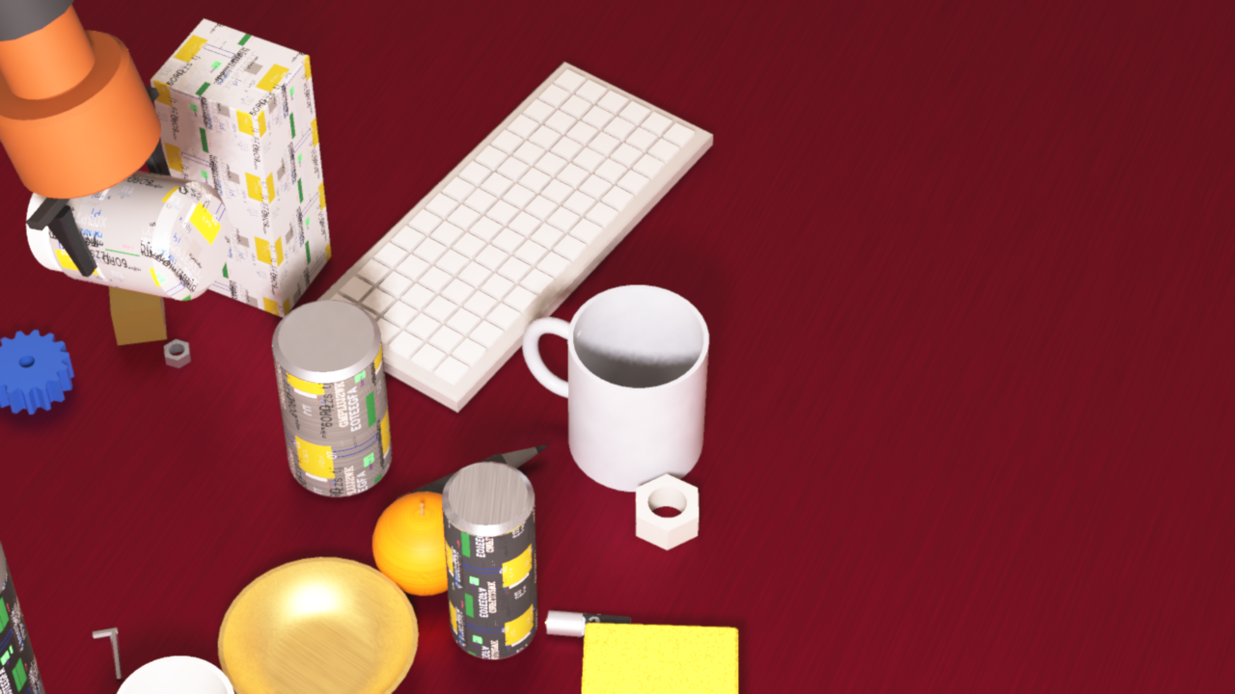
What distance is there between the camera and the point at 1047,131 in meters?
1.841

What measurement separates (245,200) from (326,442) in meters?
0.178

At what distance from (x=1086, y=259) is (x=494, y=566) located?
20.70 inches

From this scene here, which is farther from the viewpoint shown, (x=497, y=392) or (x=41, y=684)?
(x=497, y=392)

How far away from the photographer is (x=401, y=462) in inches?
64.60

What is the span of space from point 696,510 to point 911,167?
0.358 m

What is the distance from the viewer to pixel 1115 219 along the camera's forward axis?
5.859 feet

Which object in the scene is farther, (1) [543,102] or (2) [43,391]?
(1) [543,102]

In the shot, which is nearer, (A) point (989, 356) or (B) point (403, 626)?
(B) point (403, 626)

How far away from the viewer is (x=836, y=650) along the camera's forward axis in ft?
5.089

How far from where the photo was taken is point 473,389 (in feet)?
5.477

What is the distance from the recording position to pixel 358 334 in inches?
61.00

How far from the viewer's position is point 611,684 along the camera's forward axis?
149.2 centimetres

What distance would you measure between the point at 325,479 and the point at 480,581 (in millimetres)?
172

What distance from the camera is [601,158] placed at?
1.795m

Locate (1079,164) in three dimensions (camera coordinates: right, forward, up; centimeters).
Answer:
(32.9, 182.0, 13.0)

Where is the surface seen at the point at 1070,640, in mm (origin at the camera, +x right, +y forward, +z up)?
(276, 1557, -179)
